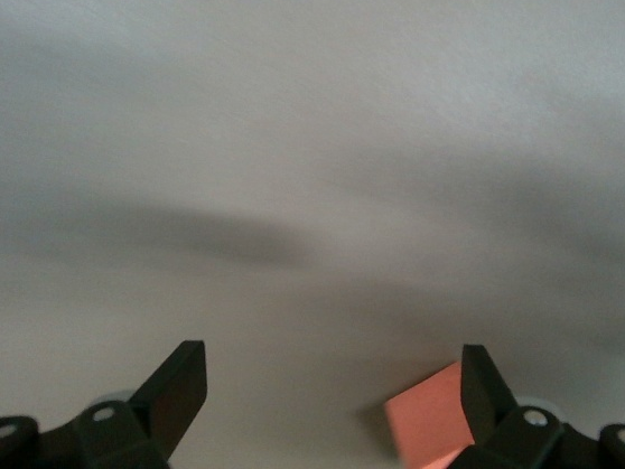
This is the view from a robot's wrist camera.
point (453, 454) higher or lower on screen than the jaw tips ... lower
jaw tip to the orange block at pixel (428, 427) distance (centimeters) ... 13.2
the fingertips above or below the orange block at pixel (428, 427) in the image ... above
